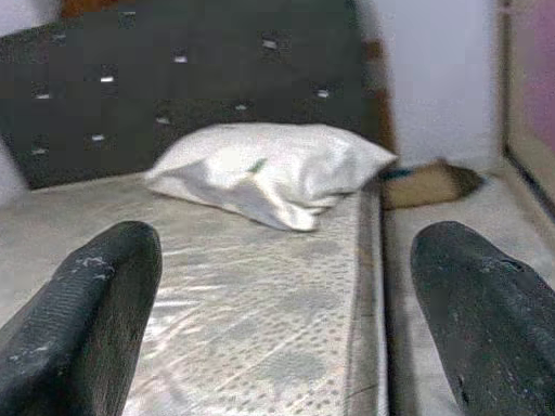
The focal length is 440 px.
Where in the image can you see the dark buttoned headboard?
[181, 68]

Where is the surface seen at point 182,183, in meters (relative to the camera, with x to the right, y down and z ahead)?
(-0.255, -0.065, 1.183)

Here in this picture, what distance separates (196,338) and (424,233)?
2.122 feet

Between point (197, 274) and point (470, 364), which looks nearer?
point (470, 364)

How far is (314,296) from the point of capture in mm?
725

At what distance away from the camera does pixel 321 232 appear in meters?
0.899

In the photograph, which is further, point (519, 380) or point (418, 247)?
point (418, 247)

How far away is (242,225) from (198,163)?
22.2 centimetres

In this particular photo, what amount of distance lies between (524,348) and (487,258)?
19mm

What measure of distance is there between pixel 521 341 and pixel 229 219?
0.996 metres

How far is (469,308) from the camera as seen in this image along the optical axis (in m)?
0.079

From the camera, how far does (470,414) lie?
81mm

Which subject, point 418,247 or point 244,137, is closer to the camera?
point 418,247

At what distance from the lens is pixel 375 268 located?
0.794m

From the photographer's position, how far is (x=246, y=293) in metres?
0.775

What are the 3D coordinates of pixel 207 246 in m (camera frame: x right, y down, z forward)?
(-0.152, 0.083, 0.954)

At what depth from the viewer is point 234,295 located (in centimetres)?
77.6

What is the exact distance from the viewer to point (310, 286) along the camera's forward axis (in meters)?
0.752
